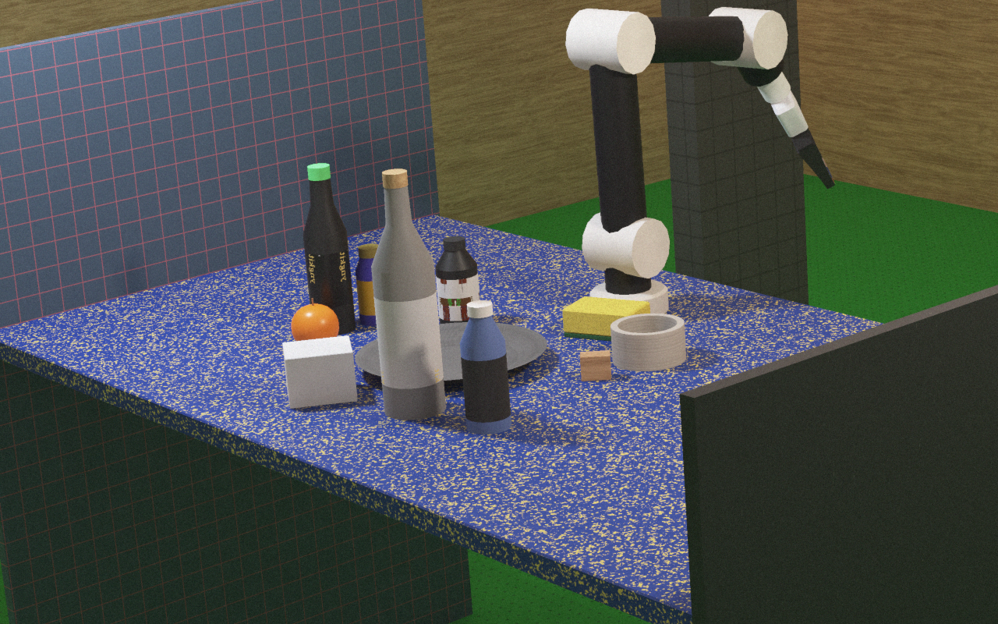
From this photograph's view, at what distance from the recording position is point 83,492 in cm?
365.5

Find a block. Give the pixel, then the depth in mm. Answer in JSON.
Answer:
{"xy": [595, 366], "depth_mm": 3086}

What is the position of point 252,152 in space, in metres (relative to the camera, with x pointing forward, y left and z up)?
(3.736, 0.374, 0.242)

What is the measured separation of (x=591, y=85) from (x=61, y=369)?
808 millimetres

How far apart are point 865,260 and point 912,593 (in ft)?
11.89

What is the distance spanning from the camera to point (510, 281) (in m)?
3.56

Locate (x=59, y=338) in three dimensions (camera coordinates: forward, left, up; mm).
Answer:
(3452, 615, -37)

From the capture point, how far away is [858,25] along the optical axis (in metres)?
6.71

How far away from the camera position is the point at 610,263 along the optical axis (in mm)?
3314

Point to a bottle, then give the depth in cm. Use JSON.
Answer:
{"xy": [456, 281], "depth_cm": 331.9}

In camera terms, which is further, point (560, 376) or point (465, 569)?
point (465, 569)

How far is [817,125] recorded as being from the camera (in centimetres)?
692.8

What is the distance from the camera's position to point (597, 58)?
10.591ft

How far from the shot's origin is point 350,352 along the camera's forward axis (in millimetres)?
3062

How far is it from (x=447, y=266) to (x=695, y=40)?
1.486ft

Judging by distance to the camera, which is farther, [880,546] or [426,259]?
[426,259]

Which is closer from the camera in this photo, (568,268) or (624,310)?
(624,310)

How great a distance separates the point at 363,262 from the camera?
11.083ft

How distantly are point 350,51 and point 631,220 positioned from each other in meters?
0.72
